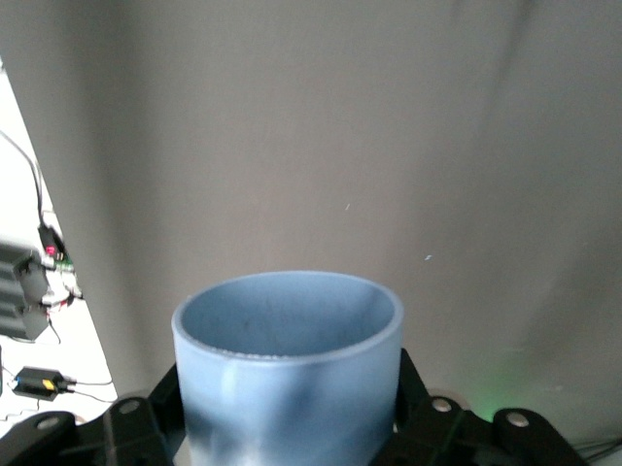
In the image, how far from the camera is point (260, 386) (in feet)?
0.314

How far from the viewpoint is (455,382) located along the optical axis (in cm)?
76.7

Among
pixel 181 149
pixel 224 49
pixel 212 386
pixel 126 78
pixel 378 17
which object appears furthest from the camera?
pixel 181 149

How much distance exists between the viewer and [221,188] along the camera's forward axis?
571mm

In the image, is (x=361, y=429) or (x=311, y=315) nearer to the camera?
(x=361, y=429)

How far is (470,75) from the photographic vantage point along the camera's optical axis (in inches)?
17.03

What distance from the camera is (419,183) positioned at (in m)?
0.523

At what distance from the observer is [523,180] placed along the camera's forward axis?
49.8 cm

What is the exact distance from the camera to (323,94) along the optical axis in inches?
18.44

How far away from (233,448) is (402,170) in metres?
0.460

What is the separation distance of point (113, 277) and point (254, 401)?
729mm

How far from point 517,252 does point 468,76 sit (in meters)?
0.281

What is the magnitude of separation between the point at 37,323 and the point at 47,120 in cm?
49.1

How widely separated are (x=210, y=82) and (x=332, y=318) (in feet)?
1.370

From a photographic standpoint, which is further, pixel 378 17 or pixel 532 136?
pixel 532 136

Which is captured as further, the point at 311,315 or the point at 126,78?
the point at 126,78

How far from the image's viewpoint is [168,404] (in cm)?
12.0

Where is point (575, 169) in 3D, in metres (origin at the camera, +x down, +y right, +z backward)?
(-0.084, 0.338, -0.480)

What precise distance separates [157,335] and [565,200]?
79.2cm

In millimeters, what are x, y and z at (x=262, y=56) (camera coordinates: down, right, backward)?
(-215, -61, -452)

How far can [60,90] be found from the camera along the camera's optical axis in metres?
0.513

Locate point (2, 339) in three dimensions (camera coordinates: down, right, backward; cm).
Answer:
(25.3, -75.1, -90.0)

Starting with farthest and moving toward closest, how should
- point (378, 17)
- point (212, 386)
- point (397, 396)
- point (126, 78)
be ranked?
point (126, 78) > point (378, 17) > point (397, 396) > point (212, 386)
